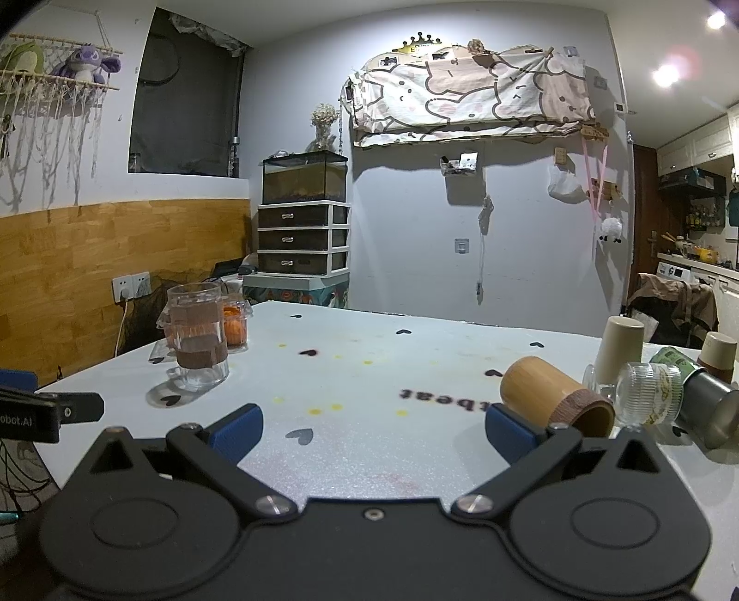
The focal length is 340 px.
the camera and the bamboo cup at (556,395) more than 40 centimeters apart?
no
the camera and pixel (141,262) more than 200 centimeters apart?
no
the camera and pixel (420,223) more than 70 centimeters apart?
yes
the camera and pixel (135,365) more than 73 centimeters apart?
no
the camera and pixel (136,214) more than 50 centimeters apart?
yes
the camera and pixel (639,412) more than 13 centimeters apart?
yes
